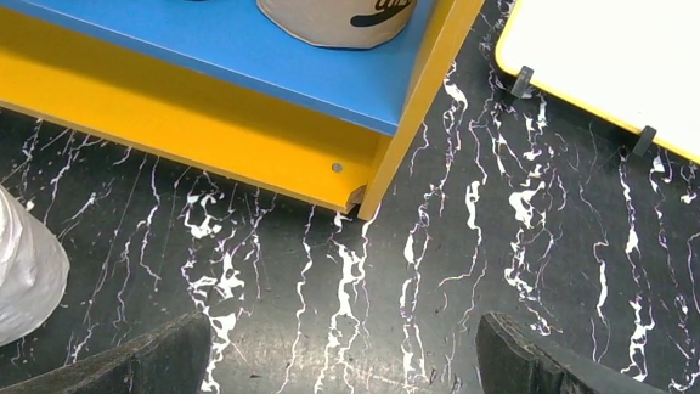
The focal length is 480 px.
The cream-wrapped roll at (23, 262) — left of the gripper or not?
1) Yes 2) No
1
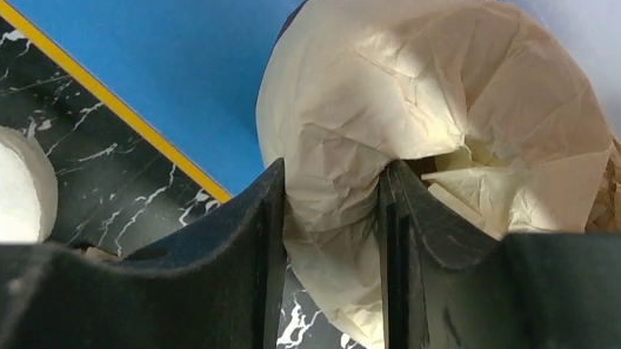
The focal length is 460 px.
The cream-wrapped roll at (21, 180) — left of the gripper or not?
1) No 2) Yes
2
